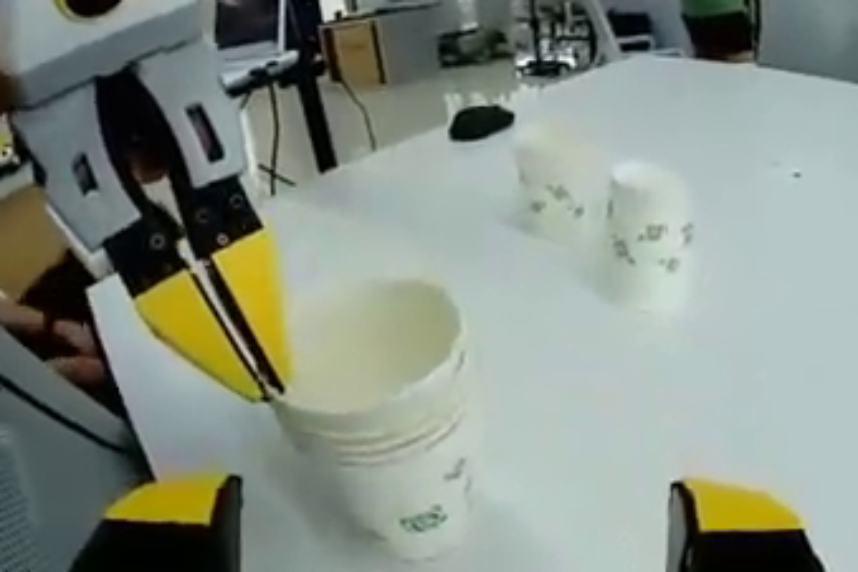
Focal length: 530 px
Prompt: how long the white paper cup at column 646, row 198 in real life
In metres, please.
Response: Approximately 0.096 m.

